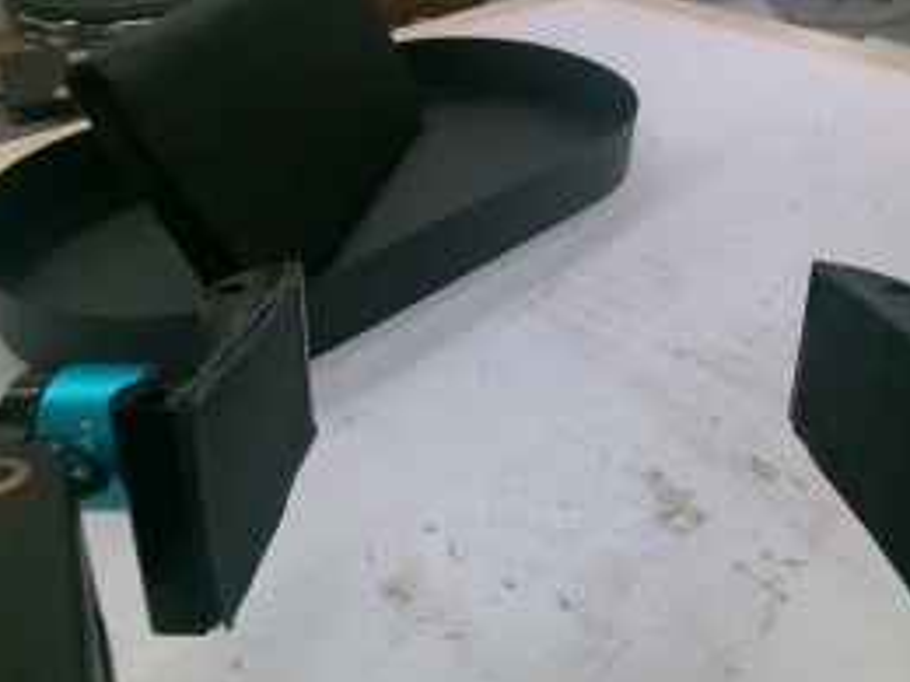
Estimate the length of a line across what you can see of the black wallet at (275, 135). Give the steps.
Actual span ≈ 9.7 cm
Edges: (199, 2), (338, 245)
Apparent span = √((338 - 199)² + (245 - 2)²) = 280 px
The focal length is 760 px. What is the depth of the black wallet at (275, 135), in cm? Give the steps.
Depth = focal length × actual span / apparent span = 760 × 9.7 / 280 = 26.3 cm
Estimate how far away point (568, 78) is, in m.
0.400
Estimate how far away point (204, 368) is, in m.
0.074
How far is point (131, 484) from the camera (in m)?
0.070
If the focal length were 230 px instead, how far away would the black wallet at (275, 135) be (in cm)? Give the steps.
Depth = focal length × actual span / apparent span = 230 × 9.7 / 280 = 8.0 cm
